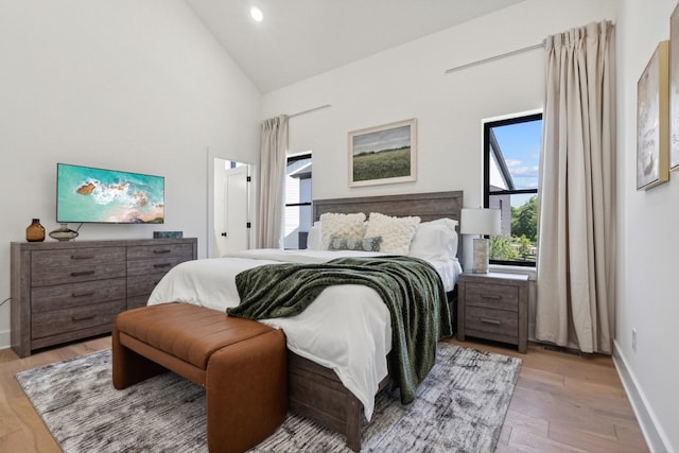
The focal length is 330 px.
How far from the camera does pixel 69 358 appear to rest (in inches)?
101

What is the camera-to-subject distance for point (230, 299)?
2.12m

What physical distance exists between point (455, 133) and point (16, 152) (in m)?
4.06

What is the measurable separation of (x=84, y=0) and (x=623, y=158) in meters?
4.95

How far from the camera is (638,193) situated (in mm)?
1886

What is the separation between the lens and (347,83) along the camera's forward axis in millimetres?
4191

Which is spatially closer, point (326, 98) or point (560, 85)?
point (560, 85)

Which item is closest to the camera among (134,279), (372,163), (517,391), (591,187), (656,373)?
(656,373)

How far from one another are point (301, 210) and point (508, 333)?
322 centimetres

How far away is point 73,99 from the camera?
3162mm

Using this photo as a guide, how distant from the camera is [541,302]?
108 inches

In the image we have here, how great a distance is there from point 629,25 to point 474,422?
2644mm

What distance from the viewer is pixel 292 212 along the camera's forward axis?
4980 mm

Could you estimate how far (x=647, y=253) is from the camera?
5.52ft

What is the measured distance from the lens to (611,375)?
7.39ft

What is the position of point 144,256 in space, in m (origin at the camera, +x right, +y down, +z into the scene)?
(-1.98, 0.30, 3.33)

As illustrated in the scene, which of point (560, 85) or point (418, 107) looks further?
point (418, 107)

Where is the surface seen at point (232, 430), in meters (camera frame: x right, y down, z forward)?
(-0.47, 0.89, 1.43)

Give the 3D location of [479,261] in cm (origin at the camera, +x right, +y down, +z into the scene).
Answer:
(126, 32, 295)

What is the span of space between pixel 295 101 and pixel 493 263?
11.1 feet

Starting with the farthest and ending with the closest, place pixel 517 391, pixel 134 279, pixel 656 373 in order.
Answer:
pixel 134 279
pixel 517 391
pixel 656 373

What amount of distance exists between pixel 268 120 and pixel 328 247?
2516 mm

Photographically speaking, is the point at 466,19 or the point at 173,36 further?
the point at 173,36
